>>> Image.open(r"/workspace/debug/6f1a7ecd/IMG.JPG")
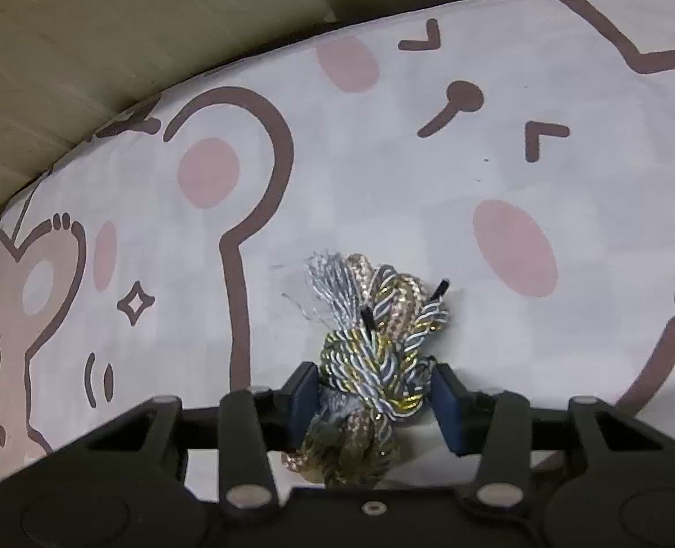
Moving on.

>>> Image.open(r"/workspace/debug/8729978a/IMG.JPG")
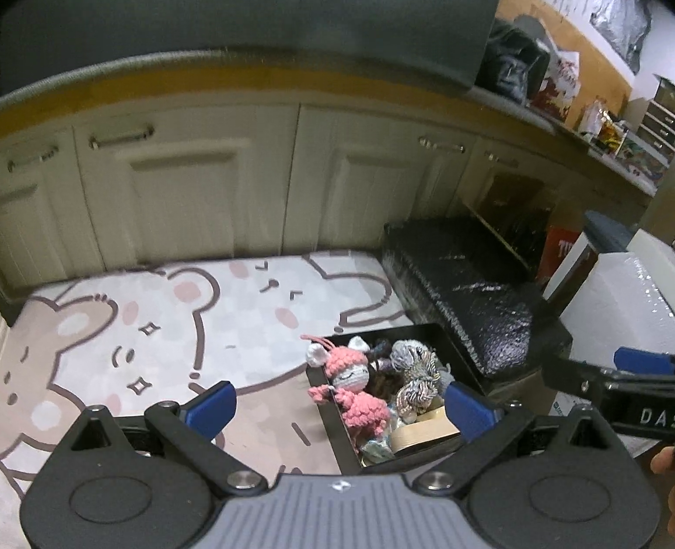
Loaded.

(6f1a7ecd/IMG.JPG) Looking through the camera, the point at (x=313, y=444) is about 0.14m away.
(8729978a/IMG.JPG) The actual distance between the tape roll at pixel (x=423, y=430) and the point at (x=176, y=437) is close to 0.30m.
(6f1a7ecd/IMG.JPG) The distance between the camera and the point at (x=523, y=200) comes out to 0.17m.
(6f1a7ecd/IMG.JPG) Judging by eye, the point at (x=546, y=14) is 0.18m from the camera.
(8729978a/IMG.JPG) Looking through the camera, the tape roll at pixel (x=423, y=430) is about 0.31m away.
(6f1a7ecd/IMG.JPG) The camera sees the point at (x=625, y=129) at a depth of 0.16m.
